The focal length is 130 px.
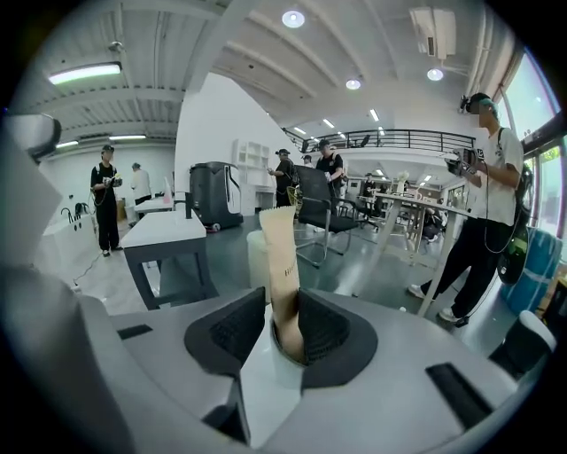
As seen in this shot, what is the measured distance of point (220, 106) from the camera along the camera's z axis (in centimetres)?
230.3

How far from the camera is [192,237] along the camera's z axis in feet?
1.895

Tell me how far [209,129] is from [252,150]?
1211 mm

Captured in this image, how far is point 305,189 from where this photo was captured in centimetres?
131.2

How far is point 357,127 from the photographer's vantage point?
4794mm

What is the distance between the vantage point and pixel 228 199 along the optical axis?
198.5 centimetres

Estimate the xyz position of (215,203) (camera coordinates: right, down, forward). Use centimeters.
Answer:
(-101.0, -30.4, 184.4)

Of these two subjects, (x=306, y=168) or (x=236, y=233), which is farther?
(x=236, y=233)

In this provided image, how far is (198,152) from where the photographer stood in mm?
2053

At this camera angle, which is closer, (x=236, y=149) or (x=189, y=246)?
(x=189, y=246)

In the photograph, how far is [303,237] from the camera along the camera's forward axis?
2.050m

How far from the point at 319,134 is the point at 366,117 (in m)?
2.587

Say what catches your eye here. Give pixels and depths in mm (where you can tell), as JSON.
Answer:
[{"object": "white wall", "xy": [218, 120], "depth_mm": 2360}, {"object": "railed mezzanine", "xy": [390, 136], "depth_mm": 3733}, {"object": "white table", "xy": [168, 233], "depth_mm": 525}, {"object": "glossy dark grey floor", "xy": [354, 265], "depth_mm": 1314}, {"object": "black office chair", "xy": [316, 205]}]

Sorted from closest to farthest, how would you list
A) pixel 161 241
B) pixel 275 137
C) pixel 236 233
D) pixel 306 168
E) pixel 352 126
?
pixel 161 241
pixel 306 168
pixel 236 233
pixel 275 137
pixel 352 126

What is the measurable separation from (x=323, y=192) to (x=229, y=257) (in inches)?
49.60

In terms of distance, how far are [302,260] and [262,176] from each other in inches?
116.28

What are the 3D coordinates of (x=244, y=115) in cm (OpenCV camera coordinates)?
(-101.2, -280.2, 284.2)

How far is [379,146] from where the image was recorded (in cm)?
392.8
